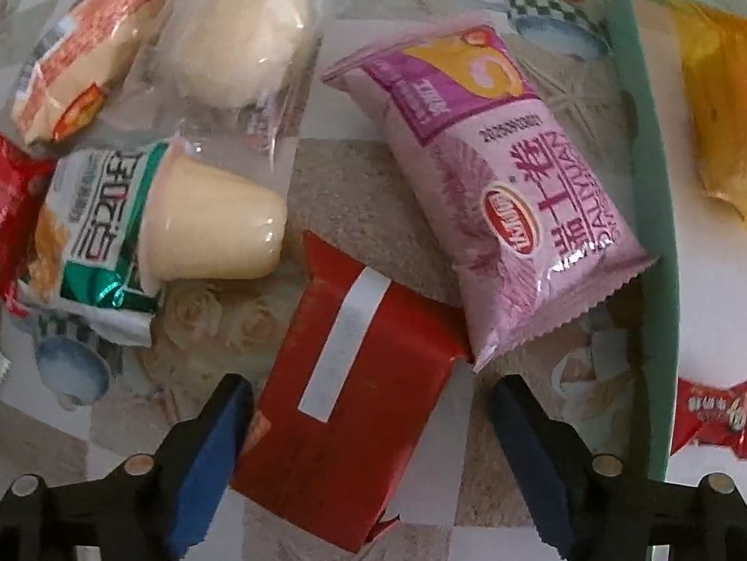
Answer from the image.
Q1. When the wrapped bun is moved to the red box-like packet located at (353, 402), is the motion up or down in the image?
A1. down

Q2. Locate the red box-like packet located at (353, 402) first; is the small red candy on its left or right side in the image?
A2. right

Q3. So if the teal-rimmed white tray located at (647, 194) were to go to where the small red candy located at (716, 415) is, what's that move in the camera's left/right, up/down and forward/back? I need it in m. Positive means right and up and forward.
A3. (0.018, -0.072, -0.023)

Q4. Direction in the image for moving the wrapped bun to the pudding cup? Answer up or down.
A4. down

